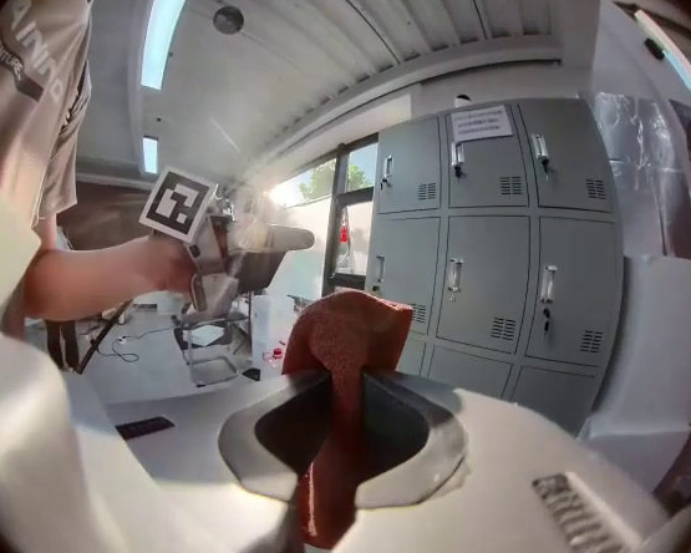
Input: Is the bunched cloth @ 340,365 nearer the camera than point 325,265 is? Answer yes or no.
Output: yes
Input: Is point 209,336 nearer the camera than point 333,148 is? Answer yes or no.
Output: yes
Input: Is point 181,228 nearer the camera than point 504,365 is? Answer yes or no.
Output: yes
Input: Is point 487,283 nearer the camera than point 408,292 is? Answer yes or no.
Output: yes
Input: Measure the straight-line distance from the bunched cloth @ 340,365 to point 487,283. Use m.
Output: 0.600
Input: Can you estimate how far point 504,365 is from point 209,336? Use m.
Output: 1.960
